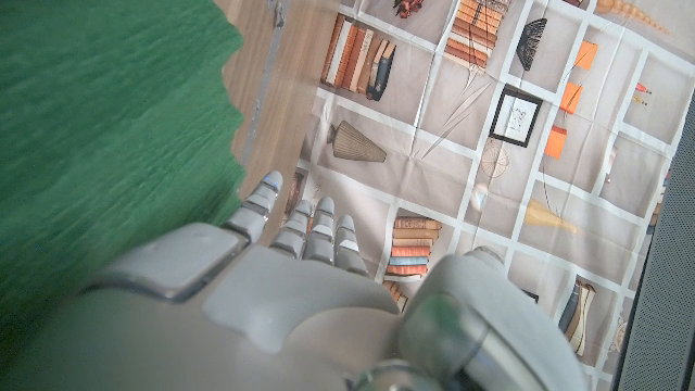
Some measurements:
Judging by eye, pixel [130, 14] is 97 millimeters from the camera.
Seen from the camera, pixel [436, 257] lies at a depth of 551 millimeters.
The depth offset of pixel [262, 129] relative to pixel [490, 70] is -268 millimeters.
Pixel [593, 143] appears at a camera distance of 559 millimeters.
